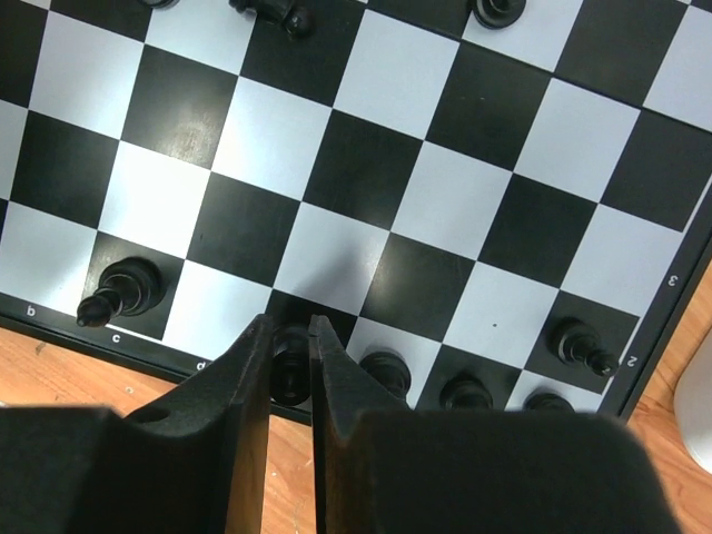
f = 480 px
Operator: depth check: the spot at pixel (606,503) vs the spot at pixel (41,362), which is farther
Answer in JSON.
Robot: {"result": "spot at pixel (41,362)"}
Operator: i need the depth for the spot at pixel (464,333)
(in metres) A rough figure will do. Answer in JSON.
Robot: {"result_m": 0.17}
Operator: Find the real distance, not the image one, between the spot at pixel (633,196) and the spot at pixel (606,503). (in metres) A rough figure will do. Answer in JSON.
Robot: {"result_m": 0.16}
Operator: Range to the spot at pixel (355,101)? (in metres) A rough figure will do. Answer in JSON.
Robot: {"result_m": 0.15}
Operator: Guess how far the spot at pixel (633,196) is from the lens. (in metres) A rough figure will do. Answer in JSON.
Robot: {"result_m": 0.17}
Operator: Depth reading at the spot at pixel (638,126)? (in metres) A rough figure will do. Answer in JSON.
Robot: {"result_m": 0.16}
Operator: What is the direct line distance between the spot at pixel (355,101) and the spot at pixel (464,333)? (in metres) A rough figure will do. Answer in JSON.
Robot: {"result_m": 0.09}
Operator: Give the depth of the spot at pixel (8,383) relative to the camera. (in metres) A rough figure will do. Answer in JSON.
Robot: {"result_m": 0.18}
